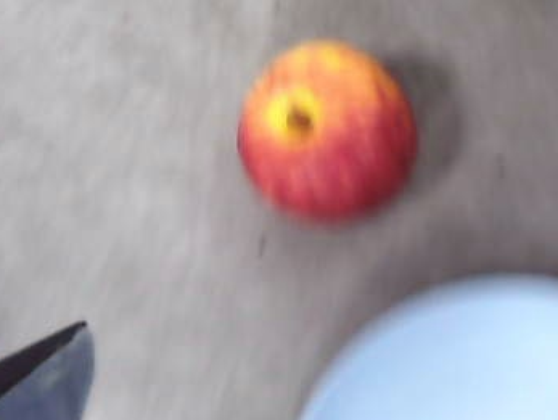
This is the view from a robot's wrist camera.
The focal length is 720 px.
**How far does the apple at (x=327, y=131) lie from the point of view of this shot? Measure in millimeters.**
285

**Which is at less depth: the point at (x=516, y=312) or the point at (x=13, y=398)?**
point at (x=13, y=398)

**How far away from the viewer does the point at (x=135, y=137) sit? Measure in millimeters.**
407

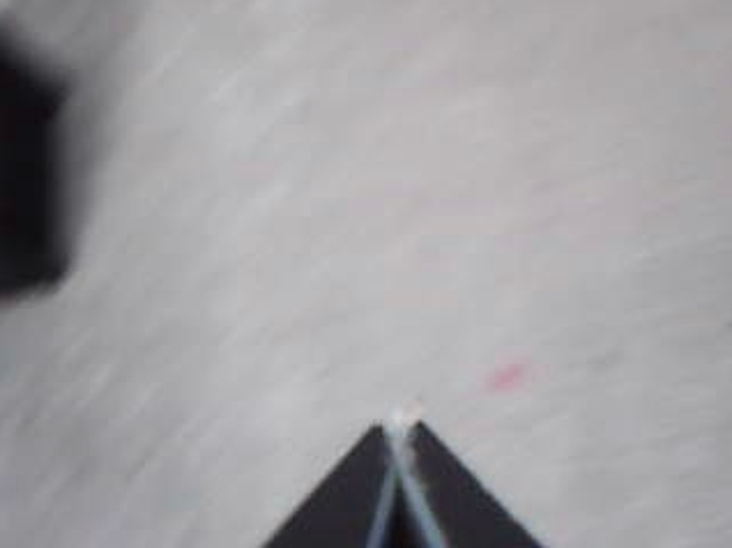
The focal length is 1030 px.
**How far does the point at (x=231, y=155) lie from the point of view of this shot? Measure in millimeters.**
474

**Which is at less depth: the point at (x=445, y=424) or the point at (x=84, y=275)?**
point at (x=445, y=424)

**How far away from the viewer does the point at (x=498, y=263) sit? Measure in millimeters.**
403

